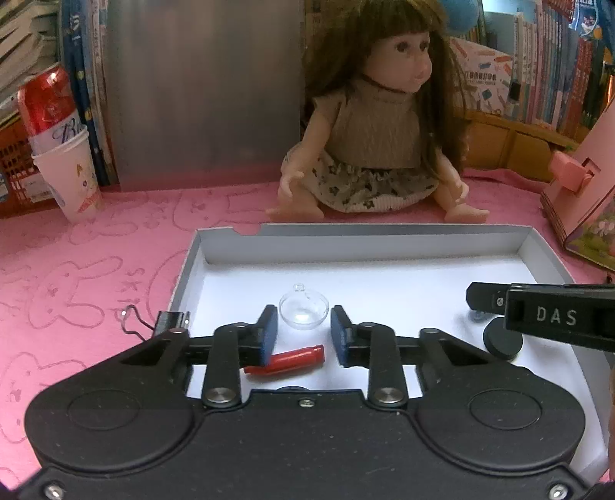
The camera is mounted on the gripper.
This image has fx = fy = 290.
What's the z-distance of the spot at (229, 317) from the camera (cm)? Around 17.8cm.
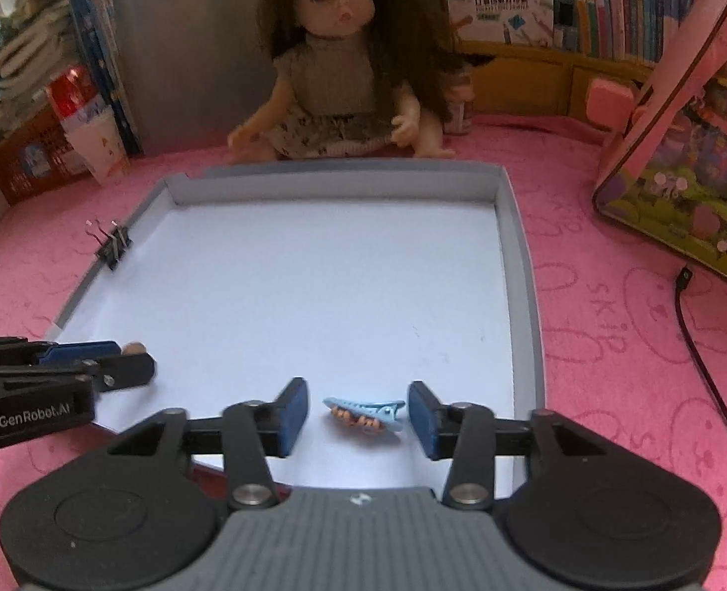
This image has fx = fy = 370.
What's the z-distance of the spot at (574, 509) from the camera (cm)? Around 4.7cm.
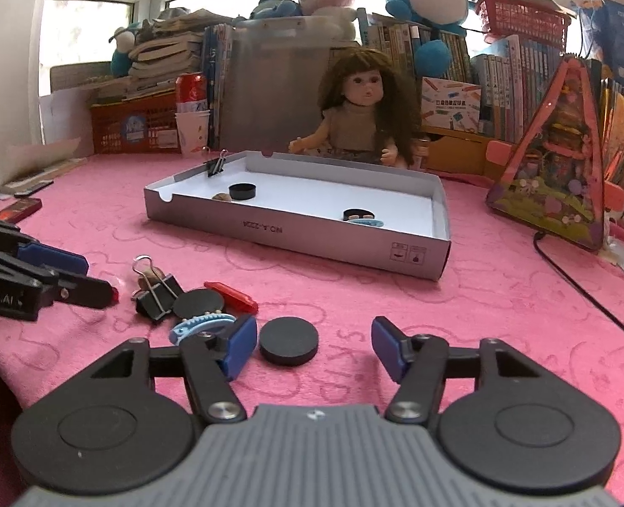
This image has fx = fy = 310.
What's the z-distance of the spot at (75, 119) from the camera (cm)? Around 63.4cm.
